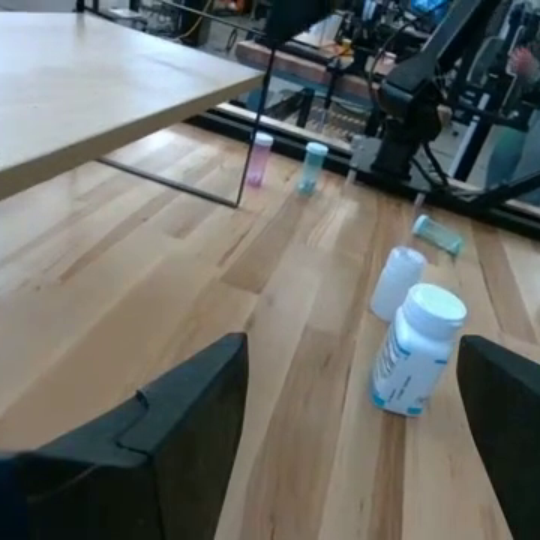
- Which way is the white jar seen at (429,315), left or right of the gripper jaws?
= right
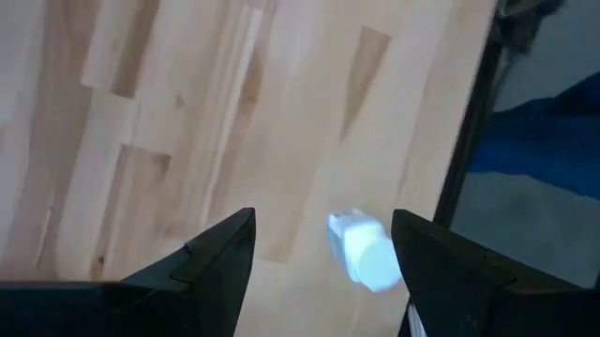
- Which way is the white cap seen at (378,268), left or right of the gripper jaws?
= right
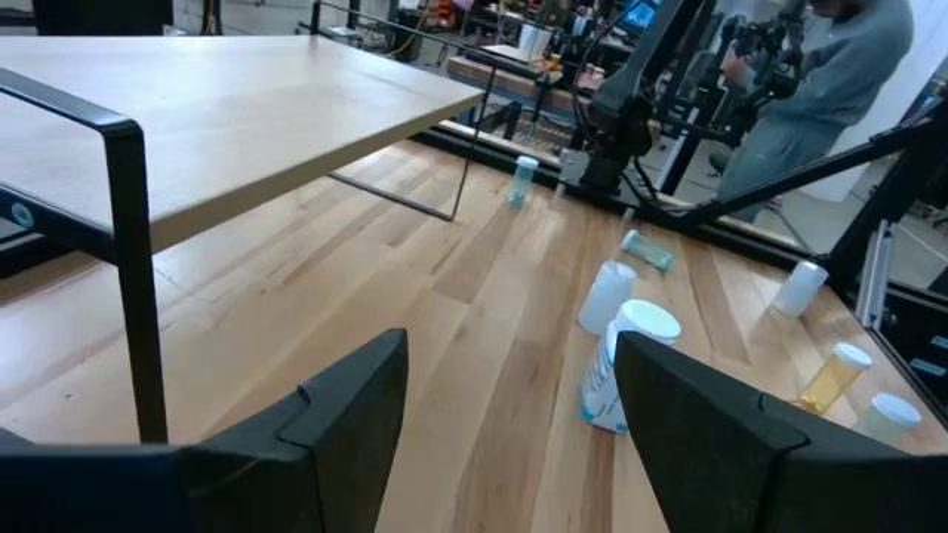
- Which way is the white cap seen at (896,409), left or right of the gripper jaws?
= right
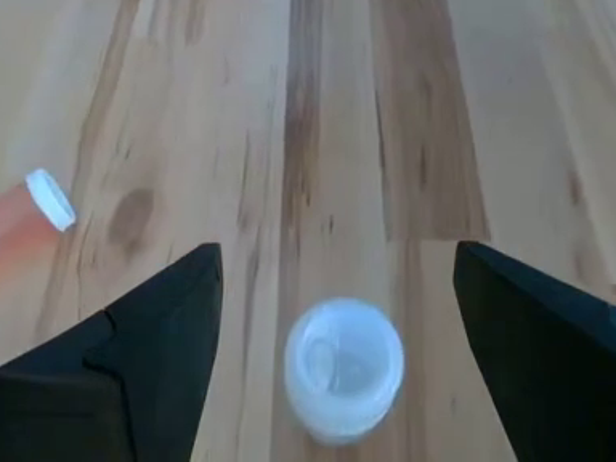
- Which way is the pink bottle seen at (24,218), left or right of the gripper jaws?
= left
